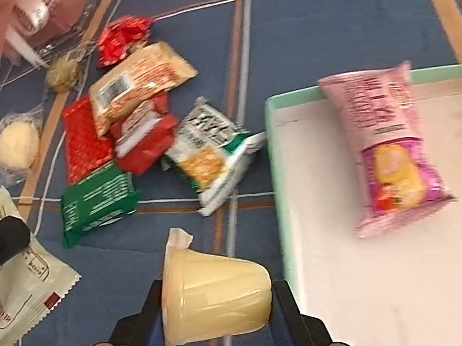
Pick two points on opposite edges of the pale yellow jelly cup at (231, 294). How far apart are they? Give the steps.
True size ≈ 3.6 cm
Opposite edges: (161, 294), (271, 294)
Size in the image = 271 − 161 = 110 px
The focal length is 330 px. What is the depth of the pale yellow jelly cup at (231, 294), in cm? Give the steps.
Depth = focal length × true size ÷ size in the image = 330 × 3.6 ÷ 110 = 10.8 cm
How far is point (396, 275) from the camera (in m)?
0.174
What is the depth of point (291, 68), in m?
0.253
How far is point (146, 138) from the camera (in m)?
0.226
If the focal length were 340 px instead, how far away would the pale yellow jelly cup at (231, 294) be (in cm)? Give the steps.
Depth = focal length × true size ÷ size in the image = 340 × 3.6 ÷ 110 = 11.1 cm
